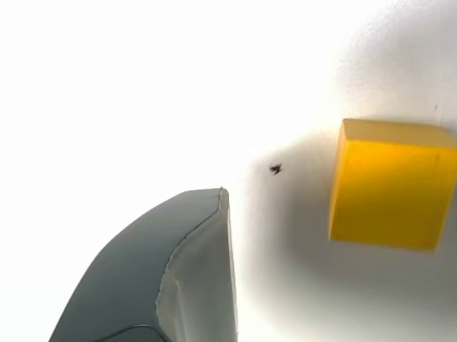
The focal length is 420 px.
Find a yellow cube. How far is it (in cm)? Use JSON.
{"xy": [396, 185], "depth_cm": 14.7}
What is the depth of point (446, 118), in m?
0.171
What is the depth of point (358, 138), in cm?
14.9
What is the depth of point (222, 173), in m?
0.203
